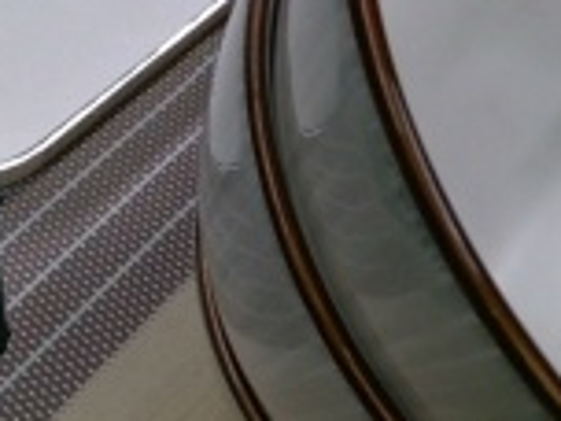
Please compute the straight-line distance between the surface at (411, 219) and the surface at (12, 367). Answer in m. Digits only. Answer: 0.133
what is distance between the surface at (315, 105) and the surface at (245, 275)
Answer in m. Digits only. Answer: 0.028
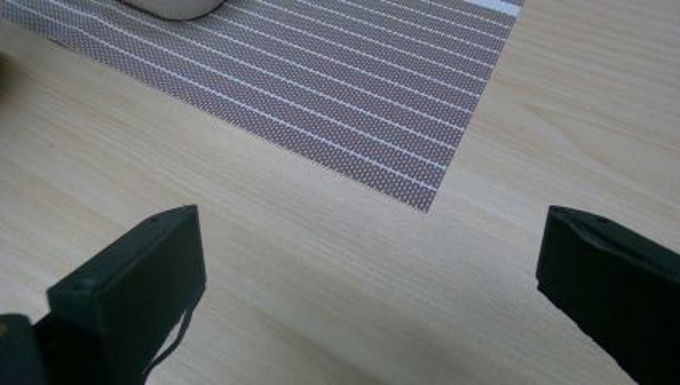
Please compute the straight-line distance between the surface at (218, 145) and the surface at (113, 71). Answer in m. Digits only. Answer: 0.083
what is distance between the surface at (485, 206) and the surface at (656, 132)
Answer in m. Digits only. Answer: 0.103
